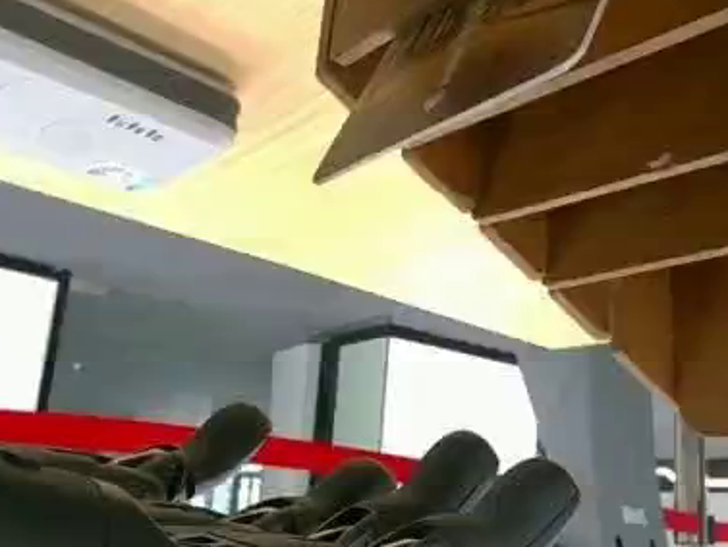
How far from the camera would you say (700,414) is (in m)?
0.219

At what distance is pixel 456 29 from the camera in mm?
138

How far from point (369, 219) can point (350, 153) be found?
350 mm

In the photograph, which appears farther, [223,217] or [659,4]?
[223,217]

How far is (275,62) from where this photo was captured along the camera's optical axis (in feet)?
1.103

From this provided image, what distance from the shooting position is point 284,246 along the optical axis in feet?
1.775

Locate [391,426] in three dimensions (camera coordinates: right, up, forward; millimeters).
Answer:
(115, -656, 3564)

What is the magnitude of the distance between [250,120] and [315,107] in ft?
0.110

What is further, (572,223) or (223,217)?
(223,217)

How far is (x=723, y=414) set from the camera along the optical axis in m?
0.214

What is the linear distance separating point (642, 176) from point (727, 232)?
2.4 cm

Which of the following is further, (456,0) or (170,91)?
(170,91)

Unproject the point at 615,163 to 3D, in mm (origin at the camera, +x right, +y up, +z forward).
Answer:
(50, 22, 166)

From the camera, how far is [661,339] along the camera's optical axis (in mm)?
228

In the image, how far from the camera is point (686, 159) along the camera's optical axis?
6.05 inches

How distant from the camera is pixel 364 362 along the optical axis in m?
3.731

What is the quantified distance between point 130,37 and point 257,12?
54 mm

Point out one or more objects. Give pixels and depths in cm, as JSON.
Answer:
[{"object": "sensor", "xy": [53, 93], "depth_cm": 31.1}, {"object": "thin brown card-like plate", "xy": [476, 49], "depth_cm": 12.6}]
